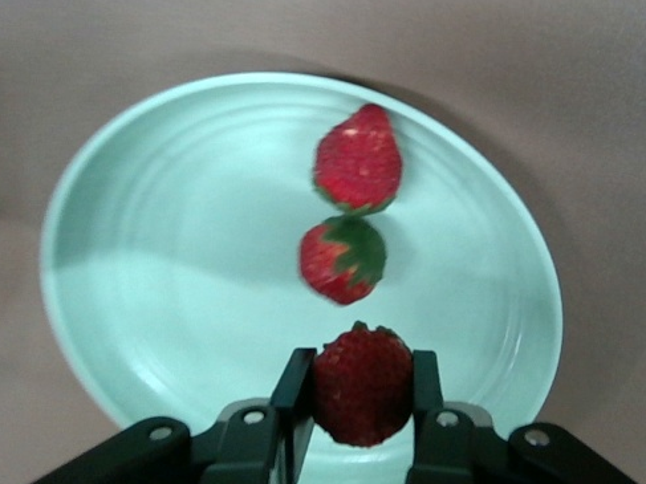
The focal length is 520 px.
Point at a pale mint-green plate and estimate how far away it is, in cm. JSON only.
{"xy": [167, 253], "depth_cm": 21.5}
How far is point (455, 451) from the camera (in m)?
0.104
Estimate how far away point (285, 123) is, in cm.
18.6
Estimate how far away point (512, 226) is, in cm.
18.1
